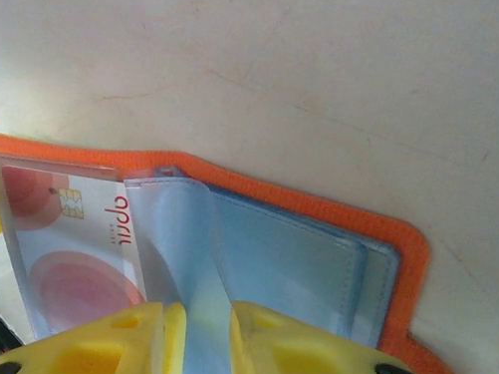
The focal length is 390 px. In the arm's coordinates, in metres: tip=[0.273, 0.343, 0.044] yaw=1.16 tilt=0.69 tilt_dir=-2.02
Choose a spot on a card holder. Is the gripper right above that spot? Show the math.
Card holder: at (293, 200)
Where the gripper would land: (255, 267)
Offset right in the picture ≈ 0.007 m
Offset up in the picture ≈ 0.023 m
Picture right, in the arm's axes = (cos(yaw), sin(yaw)) = (cos(1.16), sin(1.16)) = (0.399, 0.917)
Picture up, in the arm's axes = (-sin(yaw), cos(yaw)) = (-0.917, 0.399)
Move = offset right × picture right + offset up × picture up = 0.007 × (0.399, 0.917) + 0.023 × (-0.917, 0.399) = (-0.018, 0.016) m
New position = tip + move = (0.273, 0.343) + (-0.018, 0.016) = (0.255, 0.359) m
Distance to move = √((-0.018)² + 0.016²) = 0.024 m
Lined up (within 0.02 m)? 0.024 ≥ 0.02, so no
